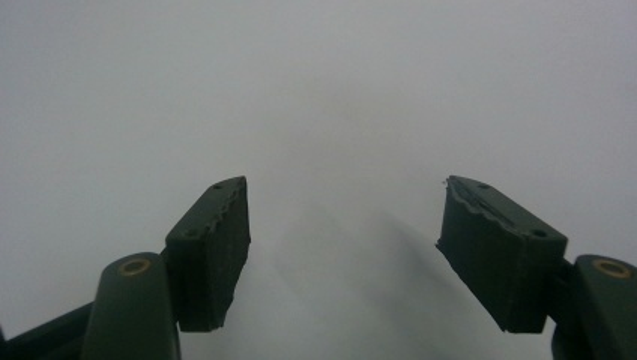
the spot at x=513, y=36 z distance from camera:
0.173 metres.
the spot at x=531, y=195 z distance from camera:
0.127 metres.
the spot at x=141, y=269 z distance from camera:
0.060 metres.
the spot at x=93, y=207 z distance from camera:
0.128 metres.
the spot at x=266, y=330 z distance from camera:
0.109 metres.
